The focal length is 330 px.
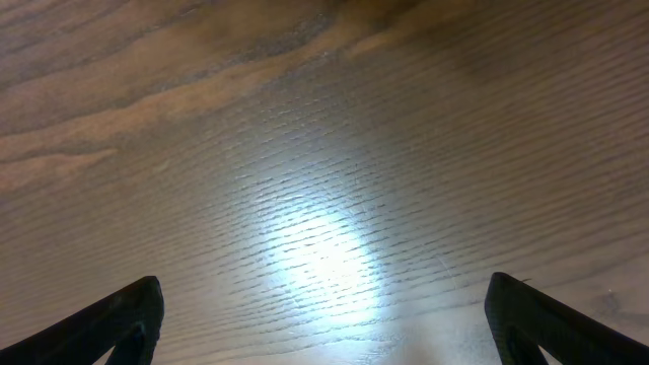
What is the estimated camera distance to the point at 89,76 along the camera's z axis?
17.3cm

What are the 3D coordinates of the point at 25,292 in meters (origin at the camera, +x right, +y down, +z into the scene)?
(-0.204, 0.077, 0.225)

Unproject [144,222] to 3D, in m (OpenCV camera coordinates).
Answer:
(-0.108, 0.025, 0.200)

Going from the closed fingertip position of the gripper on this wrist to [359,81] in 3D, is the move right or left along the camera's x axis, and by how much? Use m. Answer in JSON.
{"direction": "right", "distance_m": 0.019}

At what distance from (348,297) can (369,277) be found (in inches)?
0.80

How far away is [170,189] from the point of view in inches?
7.54

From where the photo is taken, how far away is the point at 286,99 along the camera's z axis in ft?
0.559

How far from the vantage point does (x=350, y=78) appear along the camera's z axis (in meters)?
0.165

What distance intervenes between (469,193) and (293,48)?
120 millimetres

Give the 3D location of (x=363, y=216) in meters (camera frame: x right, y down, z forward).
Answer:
(0.024, 0.020, 0.189)

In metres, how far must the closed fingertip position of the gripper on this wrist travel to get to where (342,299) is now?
0.121

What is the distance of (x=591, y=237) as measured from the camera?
183 millimetres

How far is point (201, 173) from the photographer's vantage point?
0.187 m

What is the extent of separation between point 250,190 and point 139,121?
0.234ft

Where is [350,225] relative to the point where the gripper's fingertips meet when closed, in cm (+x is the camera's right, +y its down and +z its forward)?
(1.7, -0.9, 9.6)

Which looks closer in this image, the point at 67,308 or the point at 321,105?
the point at 321,105

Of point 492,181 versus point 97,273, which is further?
point 97,273

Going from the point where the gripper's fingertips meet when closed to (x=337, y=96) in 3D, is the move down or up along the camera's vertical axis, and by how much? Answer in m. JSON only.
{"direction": "up", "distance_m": 0.078}

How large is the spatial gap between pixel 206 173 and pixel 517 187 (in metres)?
0.172

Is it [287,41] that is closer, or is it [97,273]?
[287,41]

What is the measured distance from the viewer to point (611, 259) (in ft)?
0.611

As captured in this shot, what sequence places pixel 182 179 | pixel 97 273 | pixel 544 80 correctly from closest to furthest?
pixel 544 80
pixel 182 179
pixel 97 273

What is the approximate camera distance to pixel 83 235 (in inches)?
8.14

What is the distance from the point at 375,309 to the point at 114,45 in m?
0.211

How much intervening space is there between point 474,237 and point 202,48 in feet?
0.589

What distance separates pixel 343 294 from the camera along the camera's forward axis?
8.16 inches

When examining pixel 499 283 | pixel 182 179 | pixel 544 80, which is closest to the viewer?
pixel 499 283
